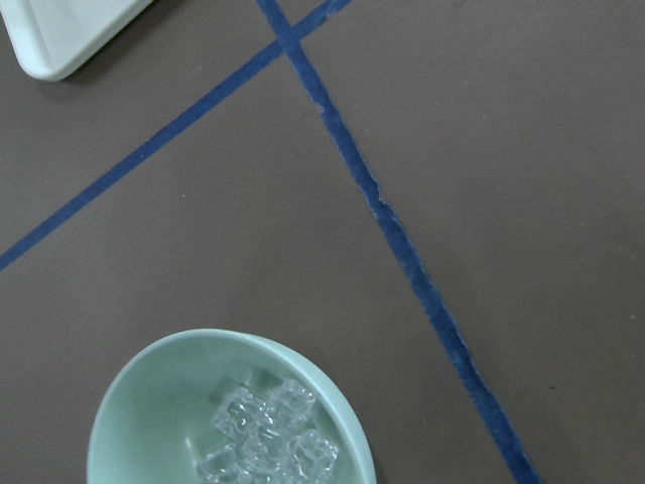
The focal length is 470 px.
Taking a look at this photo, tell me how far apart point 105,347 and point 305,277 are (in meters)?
0.142

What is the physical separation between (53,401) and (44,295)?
0.227ft

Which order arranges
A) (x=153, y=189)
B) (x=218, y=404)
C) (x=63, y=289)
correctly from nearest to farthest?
1. (x=218, y=404)
2. (x=153, y=189)
3. (x=63, y=289)

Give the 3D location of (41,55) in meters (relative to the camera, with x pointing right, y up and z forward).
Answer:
(-0.192, 0.126, 0.316)

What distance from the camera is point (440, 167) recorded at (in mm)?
220

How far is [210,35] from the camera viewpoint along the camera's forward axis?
0.274 meters

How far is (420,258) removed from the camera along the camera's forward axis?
0.221 m

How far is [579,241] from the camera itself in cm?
19.7

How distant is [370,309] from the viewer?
0.228m

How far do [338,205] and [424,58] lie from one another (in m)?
0.082

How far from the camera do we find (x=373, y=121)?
23.4cm

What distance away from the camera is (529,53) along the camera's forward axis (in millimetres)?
209

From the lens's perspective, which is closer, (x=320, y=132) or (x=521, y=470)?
(x=521, y=470)

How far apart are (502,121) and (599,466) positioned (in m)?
0.151

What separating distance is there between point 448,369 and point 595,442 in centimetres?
6.3

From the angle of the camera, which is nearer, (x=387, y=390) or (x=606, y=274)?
(x=606, y=274)

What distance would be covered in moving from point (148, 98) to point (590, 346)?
0.272 meters

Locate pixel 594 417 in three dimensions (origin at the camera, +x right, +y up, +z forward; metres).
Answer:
(0.111, -0.073, 0.191)

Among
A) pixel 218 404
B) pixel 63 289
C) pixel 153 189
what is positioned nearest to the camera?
pixel 218 404

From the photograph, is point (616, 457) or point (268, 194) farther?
point (268, 194)

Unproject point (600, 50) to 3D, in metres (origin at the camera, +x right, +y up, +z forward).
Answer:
(0.118, 0.081, 0.199)

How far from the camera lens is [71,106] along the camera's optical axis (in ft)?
1.023

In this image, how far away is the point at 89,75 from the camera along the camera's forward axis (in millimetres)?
307
